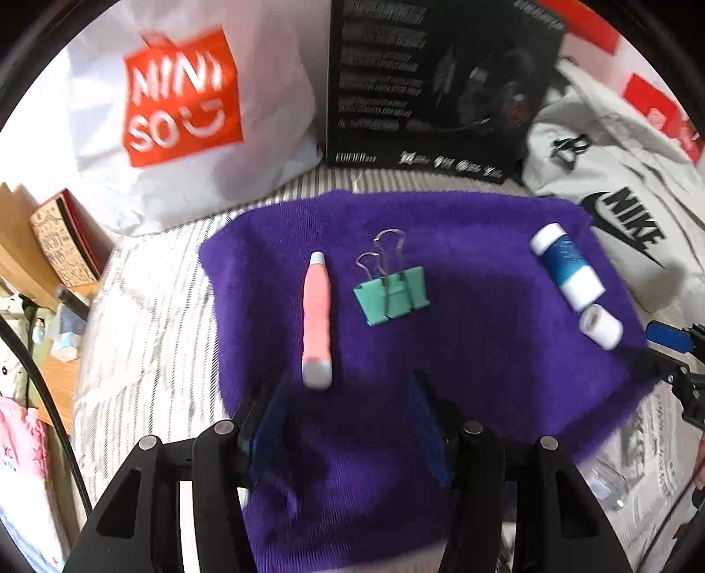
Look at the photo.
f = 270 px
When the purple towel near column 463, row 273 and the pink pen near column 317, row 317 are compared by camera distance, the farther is the purple towel.
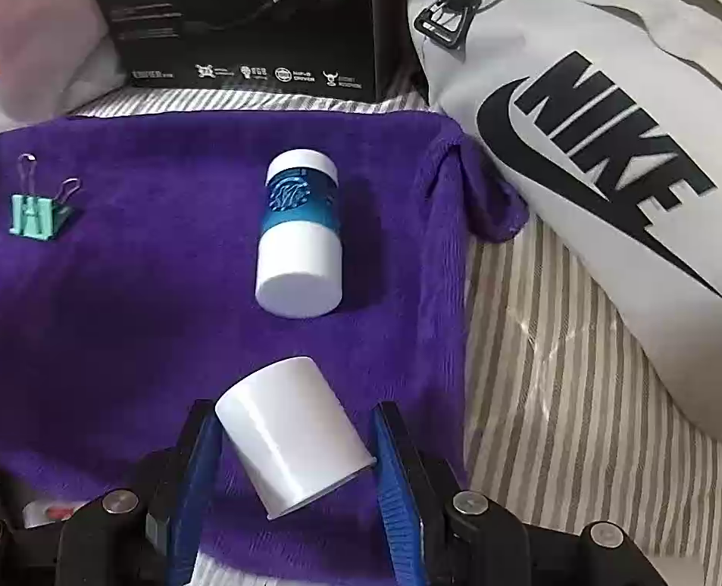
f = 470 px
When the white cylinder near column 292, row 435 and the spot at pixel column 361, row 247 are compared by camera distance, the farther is the spot at pixel column 361, row 247.
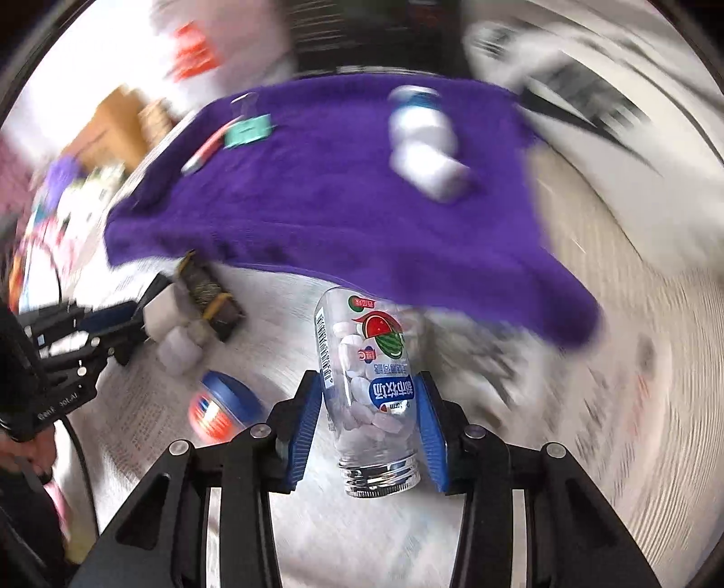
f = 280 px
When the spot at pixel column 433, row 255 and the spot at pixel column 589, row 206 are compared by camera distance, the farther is the spot at pixel column 589, row 206.
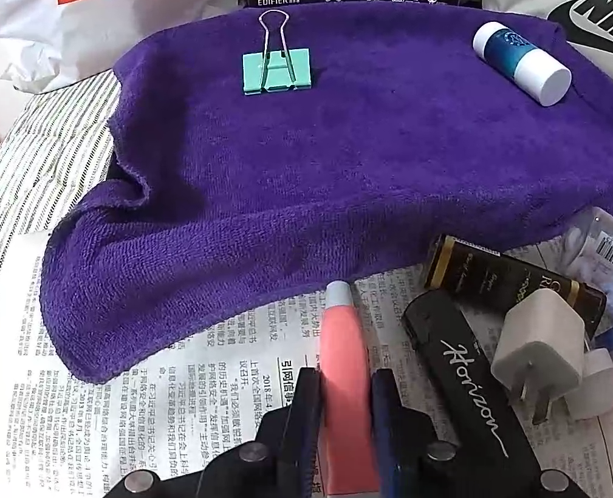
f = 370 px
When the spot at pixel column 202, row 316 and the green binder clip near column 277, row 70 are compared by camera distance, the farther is the green binder clip near column 277, row 70.
